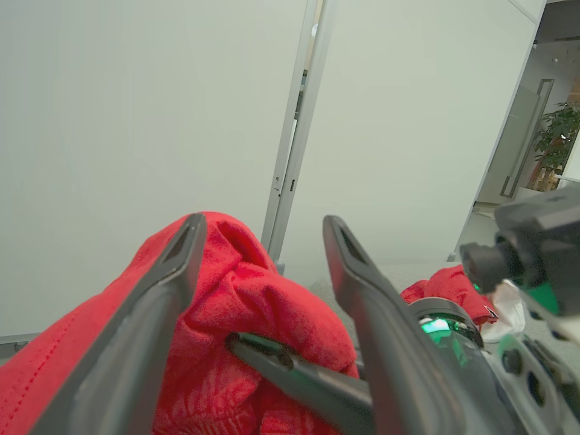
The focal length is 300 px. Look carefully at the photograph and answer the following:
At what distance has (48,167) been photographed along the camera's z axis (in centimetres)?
52.9

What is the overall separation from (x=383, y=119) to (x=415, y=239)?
1.822 feet

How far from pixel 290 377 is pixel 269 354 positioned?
0.036 feet

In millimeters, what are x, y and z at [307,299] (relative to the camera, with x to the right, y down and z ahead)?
(7, 32, 119)

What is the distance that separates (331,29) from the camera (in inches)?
29.82

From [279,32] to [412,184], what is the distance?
0.733m

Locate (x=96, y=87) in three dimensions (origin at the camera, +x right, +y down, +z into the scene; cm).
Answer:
(-37.7, -25.7, 52.7)

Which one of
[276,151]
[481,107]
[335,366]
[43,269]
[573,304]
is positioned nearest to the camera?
[573,304]

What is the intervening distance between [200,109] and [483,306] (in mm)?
649

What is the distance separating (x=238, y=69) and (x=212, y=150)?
0.198m

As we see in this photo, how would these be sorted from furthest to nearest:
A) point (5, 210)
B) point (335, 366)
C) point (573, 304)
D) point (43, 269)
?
point (43, 269), point (5, 210), point (335, 366), point (573, 304)

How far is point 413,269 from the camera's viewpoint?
0.782 metres

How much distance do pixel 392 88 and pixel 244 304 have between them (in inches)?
38.74

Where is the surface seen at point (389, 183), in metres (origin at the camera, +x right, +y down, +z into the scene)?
(0.345, -0.122, 1.076)

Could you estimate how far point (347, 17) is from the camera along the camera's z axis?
0.768 m

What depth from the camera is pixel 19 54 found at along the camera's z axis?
0.444 meters

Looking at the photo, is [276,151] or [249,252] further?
[276,151]

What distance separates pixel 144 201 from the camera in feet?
2.145

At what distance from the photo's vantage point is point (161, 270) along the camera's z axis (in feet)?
0.260

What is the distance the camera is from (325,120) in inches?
33.32

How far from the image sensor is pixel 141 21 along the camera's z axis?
0.528m

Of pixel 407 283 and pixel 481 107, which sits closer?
pixel 407 283
